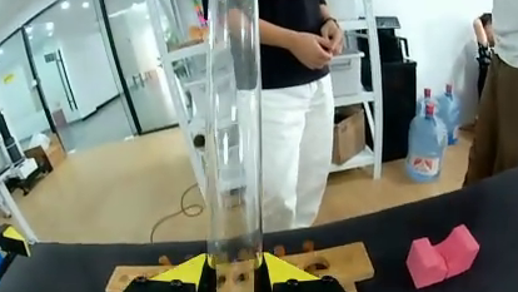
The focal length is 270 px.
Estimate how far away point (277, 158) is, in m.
0.921
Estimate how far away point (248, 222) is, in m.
0.090
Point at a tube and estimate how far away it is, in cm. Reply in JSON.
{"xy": [232, 63], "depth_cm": 9.5}
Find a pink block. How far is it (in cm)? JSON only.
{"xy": [427, 266], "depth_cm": 20.6}
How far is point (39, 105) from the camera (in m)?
3.288
